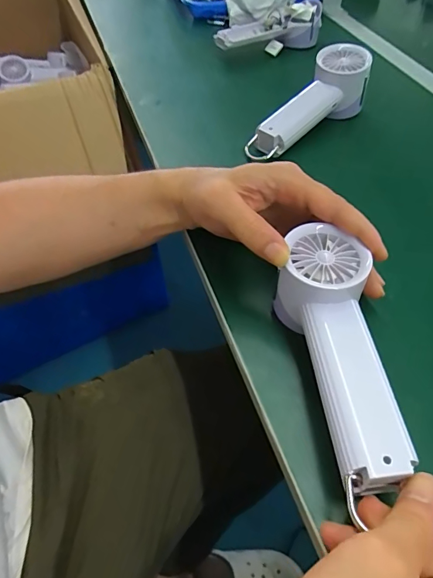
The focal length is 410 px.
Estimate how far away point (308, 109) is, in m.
0.44
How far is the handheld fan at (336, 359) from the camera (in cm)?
26.8
